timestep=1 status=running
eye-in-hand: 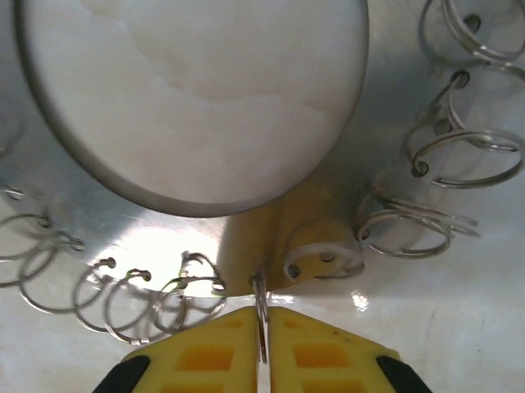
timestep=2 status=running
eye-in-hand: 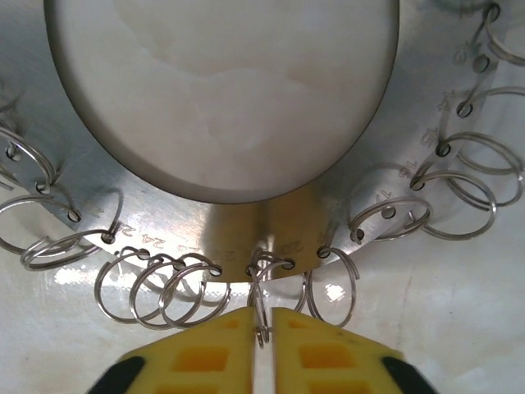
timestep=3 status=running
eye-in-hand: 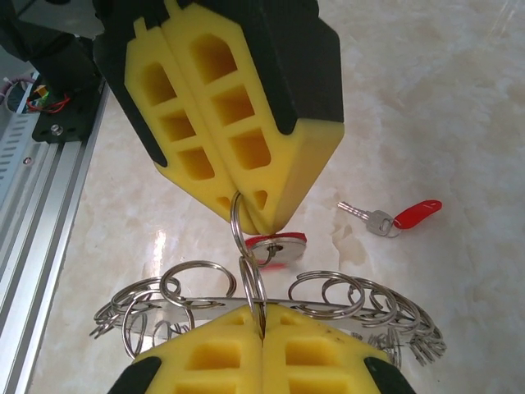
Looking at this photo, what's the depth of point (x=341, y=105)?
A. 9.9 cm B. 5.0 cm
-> A. 9.9 cm
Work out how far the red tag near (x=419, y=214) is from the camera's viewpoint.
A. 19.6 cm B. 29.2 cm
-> B. 29.2 cm
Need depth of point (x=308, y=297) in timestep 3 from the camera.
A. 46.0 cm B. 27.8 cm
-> B. 27.8 cm
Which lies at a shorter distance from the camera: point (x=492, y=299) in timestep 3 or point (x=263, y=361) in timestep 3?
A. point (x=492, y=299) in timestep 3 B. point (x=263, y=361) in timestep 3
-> B. point (x=263, y=361) in timestep 3
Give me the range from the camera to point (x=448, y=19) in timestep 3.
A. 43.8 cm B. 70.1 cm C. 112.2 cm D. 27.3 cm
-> A. 43.8 cm
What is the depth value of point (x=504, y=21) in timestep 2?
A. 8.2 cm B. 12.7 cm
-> A. 8.2 cm
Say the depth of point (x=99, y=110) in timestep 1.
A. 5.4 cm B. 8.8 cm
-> B. 8.8 cm
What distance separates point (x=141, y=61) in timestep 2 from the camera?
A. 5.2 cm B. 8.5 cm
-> B. 8.5 cm
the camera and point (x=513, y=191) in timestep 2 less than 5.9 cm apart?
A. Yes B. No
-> B. No
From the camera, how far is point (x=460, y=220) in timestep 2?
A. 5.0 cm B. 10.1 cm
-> B. 10.1 cm
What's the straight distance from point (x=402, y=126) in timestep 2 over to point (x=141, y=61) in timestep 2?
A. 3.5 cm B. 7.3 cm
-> B. 7.3 cm
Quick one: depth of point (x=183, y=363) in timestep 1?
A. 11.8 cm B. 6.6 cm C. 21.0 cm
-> B. 6.6 cm
